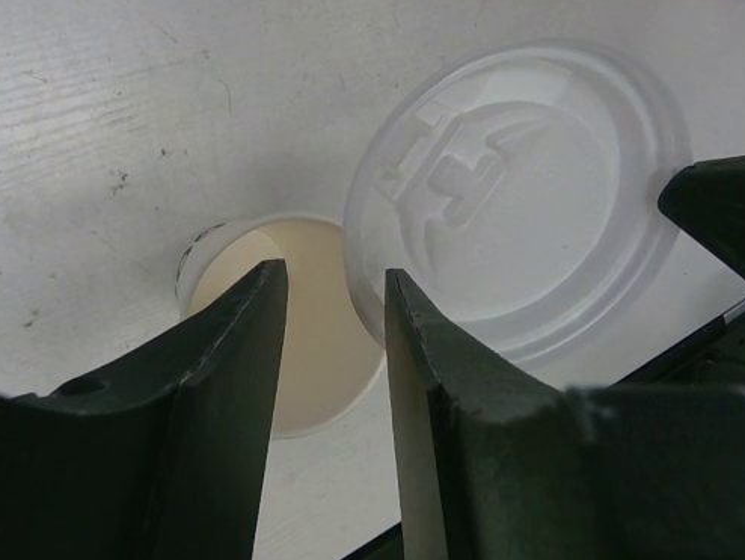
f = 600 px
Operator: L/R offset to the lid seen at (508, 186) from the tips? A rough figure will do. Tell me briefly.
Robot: From here, 5 cm right.
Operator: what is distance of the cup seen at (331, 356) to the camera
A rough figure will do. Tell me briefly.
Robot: 26 cm.
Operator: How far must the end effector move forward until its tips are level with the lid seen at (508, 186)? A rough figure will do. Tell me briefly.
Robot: 2 cm in the pointing direction.
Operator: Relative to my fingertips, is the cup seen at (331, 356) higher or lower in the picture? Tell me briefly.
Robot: In the picture, the cup seen at (331, 356) appears lower than the fingertips.
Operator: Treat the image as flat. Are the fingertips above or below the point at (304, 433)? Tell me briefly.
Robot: In the image, the fingertips are above the point at (304, 433).
